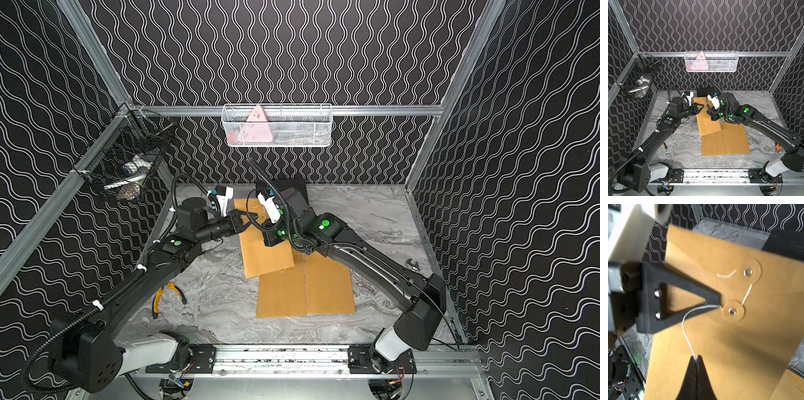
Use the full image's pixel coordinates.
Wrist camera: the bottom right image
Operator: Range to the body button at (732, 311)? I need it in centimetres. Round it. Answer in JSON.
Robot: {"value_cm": 13}
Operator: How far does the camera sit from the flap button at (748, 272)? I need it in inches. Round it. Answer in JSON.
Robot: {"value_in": 4}
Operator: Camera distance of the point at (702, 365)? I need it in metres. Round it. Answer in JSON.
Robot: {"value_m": 0.08}
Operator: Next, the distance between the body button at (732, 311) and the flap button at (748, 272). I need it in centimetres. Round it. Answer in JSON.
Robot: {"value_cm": 4}
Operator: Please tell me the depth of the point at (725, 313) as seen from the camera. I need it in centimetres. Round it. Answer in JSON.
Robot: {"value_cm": 12}
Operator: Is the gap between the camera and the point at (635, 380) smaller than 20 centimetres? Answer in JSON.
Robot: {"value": false}
